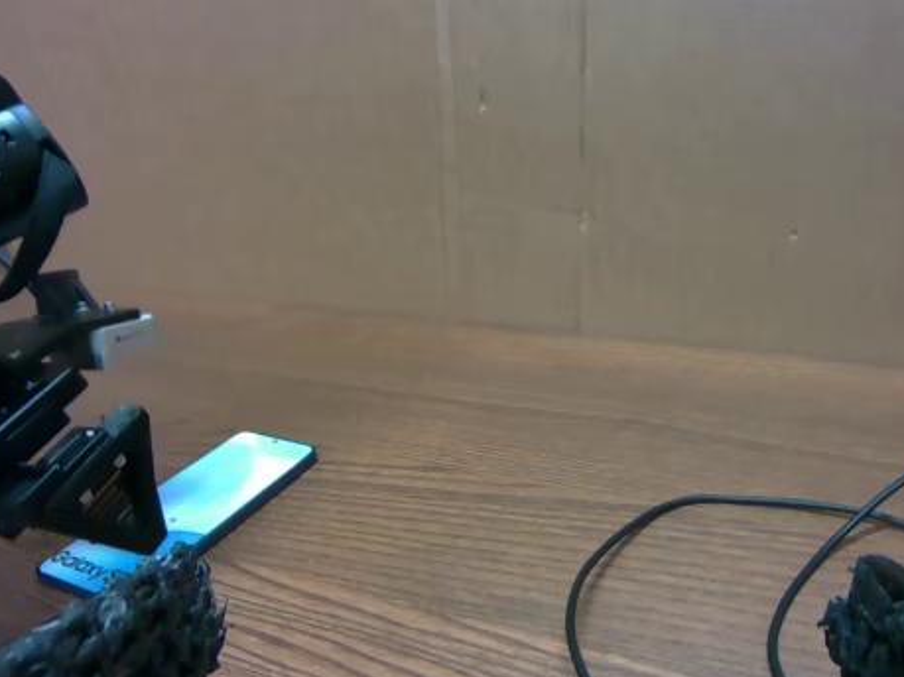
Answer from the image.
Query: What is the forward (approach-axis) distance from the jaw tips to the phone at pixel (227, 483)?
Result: 27.6 cm
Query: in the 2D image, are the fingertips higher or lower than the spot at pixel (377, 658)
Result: higher
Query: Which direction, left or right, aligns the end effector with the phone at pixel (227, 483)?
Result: left
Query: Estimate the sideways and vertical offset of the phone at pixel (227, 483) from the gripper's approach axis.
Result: left 21.0 cm / down 18.4 cm
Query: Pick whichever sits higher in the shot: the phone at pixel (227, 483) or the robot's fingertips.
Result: the phone at pixel (227, 483)
